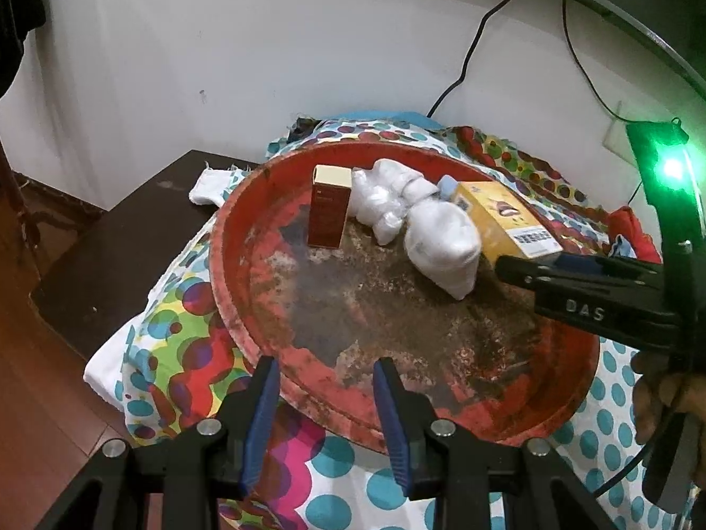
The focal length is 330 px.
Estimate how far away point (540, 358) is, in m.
0.214
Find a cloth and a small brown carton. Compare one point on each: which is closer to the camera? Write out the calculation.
Cloth: pixel (368, 489), depth ≈ 14.9 cm
Small brown carton: pixel (327, 211), depth ≈ 24.1 cm
Depths: 14.9 < 24.1
Closer to the camera: cloth
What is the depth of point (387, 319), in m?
0.228
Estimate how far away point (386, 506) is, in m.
0.143
